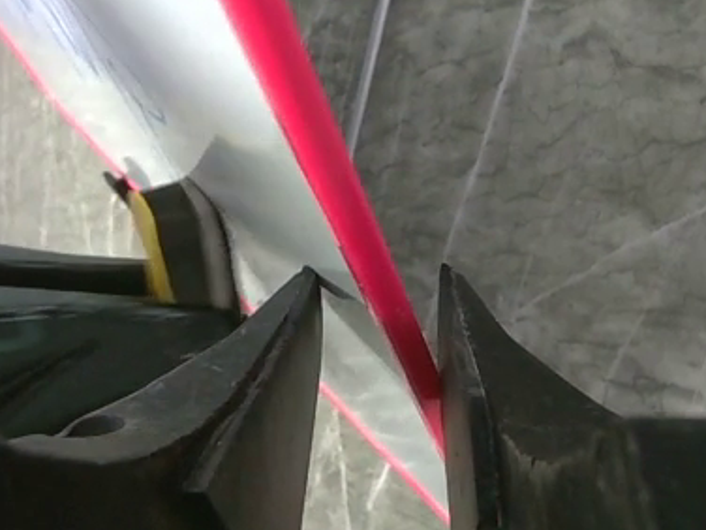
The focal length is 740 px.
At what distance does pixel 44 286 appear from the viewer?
0.637 ft

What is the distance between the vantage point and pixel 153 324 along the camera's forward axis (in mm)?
191

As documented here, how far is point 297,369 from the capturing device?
0.113 metres

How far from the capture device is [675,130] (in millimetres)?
195

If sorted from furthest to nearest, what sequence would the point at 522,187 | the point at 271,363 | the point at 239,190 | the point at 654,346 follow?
the point at 522,187 → the point at 654,346 → the point at 239,190 → the point at 271,363

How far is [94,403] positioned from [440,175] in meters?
0.140

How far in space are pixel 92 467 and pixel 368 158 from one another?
0.846 ft

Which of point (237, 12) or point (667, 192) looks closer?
point (237, 12)

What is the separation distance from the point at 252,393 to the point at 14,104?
639 mm

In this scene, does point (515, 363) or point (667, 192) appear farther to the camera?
point (667, 192)

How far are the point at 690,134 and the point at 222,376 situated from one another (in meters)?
0.154

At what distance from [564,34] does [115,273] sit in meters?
0.147

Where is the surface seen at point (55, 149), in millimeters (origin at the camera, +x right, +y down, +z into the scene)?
(-230, -90, 581)

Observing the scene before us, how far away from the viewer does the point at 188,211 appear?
0.628 feet

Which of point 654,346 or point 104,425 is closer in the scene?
point 104,425

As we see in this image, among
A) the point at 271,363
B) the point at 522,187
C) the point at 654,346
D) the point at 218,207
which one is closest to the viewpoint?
the point at 271,363

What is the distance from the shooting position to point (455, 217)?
266mm

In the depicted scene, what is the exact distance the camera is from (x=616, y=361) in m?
0.225

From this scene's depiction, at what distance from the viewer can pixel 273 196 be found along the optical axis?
0.462 ft

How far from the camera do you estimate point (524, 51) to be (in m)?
0.229

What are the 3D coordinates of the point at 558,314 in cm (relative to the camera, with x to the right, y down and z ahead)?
(6.7, 1.6, 23.9)

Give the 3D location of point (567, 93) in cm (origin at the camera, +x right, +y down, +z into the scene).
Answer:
(6.6, -5.3, 21.9)
